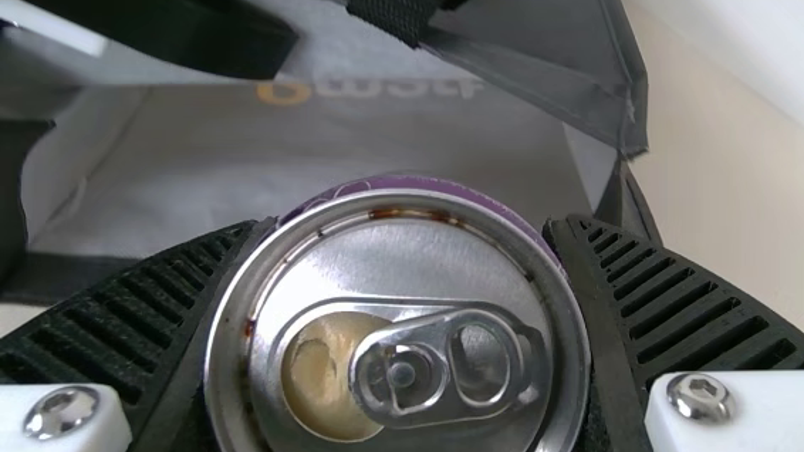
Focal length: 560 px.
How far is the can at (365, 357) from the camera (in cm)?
8.1
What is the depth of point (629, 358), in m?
0.078
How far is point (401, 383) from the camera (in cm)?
8.0
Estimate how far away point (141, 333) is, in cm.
8.4
